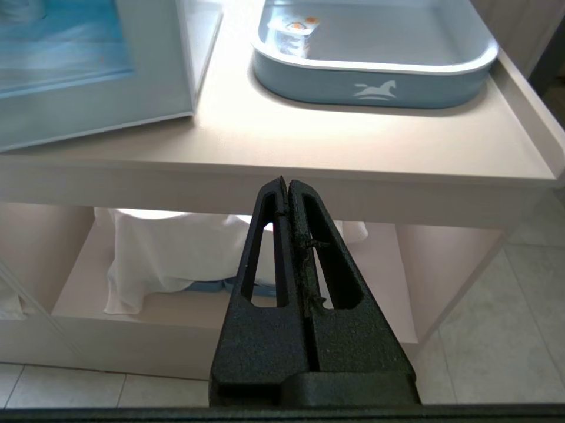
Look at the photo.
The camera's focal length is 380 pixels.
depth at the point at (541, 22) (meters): 0.996
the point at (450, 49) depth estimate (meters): 0.638
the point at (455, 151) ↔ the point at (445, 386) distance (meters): 0.977
